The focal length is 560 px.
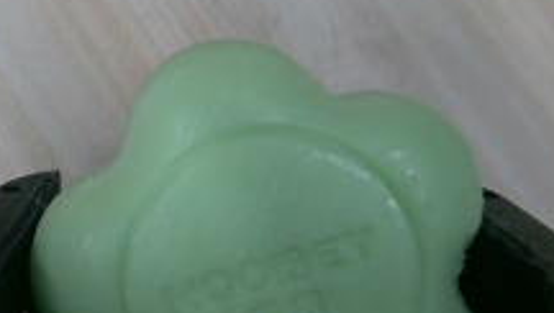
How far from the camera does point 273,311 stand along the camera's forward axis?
0.069 metres

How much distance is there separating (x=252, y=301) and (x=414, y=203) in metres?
0.024

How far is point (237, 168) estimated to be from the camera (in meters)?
0.068

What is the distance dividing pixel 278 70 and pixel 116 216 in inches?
1.11

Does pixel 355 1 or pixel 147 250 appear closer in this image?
pixel 147 250

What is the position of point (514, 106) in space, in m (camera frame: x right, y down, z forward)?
(0.054, -0.011, 0.139)

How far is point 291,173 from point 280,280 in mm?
13

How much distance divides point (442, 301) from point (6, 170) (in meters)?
0.090

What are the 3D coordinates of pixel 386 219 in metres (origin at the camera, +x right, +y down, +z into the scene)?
(0.013, 0.008, 0.072)

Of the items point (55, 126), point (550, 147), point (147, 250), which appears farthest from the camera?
point (550, 147)

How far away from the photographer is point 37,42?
0.383 feet

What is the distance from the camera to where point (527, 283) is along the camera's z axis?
0.247ft

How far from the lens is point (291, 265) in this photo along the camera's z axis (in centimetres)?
6.9

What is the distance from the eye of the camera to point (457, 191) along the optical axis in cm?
7.9

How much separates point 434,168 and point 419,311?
0.061ft

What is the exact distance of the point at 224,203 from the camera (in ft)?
0.221

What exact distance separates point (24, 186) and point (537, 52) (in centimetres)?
11.8

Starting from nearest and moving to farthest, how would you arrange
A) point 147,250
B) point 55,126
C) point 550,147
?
point 147,250 → point 55,126 → point 550,147

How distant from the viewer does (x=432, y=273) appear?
7.7cm

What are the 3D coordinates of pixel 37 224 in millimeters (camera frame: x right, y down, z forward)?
(-35, 10, 78)

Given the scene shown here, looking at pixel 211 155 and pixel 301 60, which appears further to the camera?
pixel 301 60

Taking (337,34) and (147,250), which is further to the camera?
(337,34)

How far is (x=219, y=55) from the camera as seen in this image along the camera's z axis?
73 millimetres
